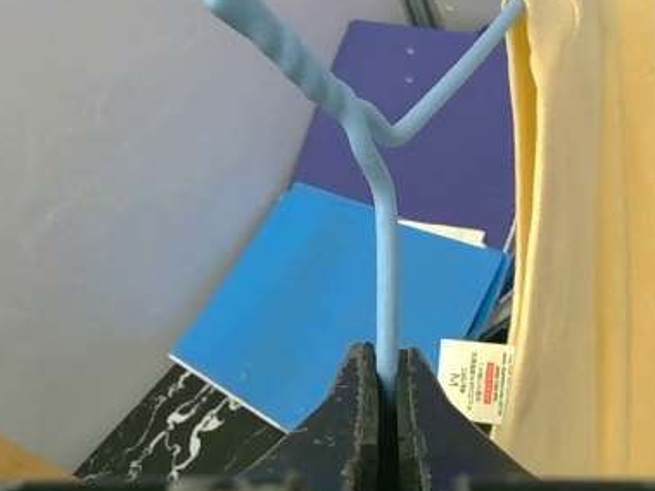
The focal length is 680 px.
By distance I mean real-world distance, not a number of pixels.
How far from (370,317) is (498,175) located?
0.183m

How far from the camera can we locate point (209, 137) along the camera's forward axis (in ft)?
2.445

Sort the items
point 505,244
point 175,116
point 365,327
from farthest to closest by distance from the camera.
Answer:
point 175,116 → point 365,327 → point 505,244

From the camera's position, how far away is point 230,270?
82.3 cm

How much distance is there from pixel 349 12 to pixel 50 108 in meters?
0.360

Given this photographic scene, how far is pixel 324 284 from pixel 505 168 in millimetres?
223

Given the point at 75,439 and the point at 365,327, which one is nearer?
the point at 365,327

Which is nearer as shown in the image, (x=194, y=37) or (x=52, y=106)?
(x=52, y=106)

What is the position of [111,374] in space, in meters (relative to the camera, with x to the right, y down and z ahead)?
(-0.234, 0.141, 0.759)

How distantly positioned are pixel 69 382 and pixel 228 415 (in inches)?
6.88

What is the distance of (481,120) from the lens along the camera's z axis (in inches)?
25.61

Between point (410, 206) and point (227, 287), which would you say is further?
point (227, 287)

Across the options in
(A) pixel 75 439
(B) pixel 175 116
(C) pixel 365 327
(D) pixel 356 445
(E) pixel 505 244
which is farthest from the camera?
(A) pixel 75 439

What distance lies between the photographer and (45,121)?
2.067 feet

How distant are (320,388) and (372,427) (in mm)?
560

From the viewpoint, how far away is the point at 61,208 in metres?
0.665

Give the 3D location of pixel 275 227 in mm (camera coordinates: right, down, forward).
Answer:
(-59, -20, 800)

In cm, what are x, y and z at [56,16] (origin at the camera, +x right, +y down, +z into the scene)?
(-22.9, -19.4, 60.6)

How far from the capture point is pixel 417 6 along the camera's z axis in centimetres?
85.9

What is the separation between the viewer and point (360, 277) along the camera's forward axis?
691 millimetres

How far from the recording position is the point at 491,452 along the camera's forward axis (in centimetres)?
8.5

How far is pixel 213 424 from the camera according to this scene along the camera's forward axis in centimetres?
70.0

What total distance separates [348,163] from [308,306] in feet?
0.568
